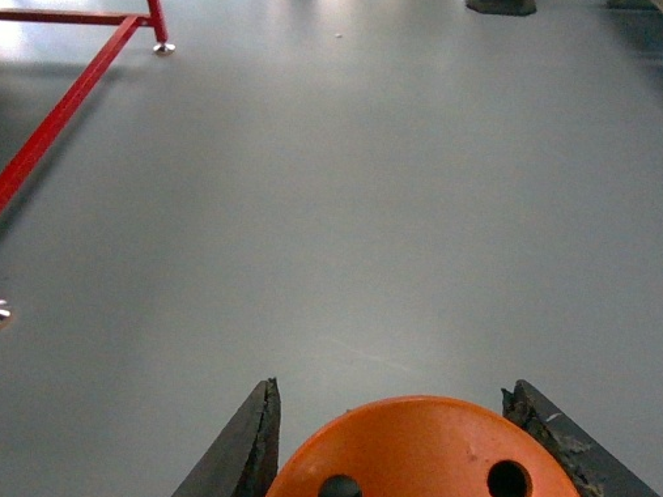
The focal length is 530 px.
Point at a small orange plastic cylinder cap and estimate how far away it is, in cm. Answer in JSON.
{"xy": [409, 476], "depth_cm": 6.8}
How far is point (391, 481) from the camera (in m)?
0.068
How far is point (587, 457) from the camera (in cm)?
7.0
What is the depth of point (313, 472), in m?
0.070
